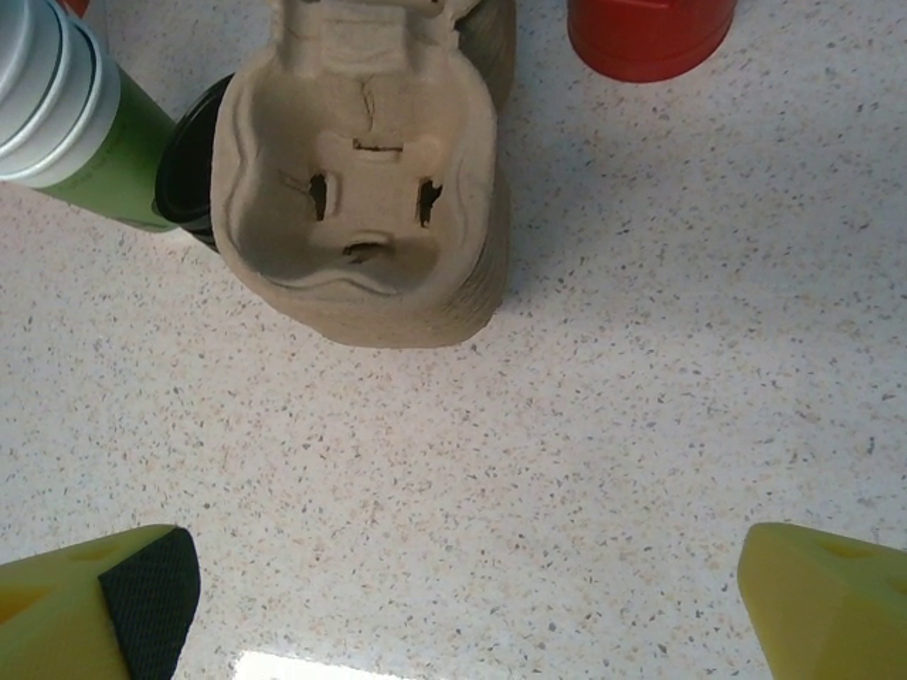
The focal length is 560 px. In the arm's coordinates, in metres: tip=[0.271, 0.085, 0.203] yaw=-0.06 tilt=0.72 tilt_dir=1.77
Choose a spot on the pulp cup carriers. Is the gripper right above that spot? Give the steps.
Pulp cup carriers: pixel (362, 213)
Spot straight below the gripper: (549, 503)
Gap right in the image ~ -0.071 m
Gap up in the image ~ 0.126 m
Image right, in the arm's axes = (cos(yaw), sin(yaw)) = (cos(-0.06), sin(-0.06)) = (0.998, -0.060)
Image up, in the arm's axes = (-sin(yaw), cos(yaw)) = (0.060, 0.998)
Move = gap right * image right + gap up * image up = -0.071 * (0.998, -0.060) + 0.126 * (0.060, 0.998) = (-0.063, 0.130) m
New position = tip + move = (0.271, 0.085) + (-0.063, 0.130) = (0.208, 0.215) m
Distance to move = sqrt((-0.063)**2 + 0.130**2) = 0.144 m
Lined up (within 0.02 m)? 0.144 >= 0.02, so no
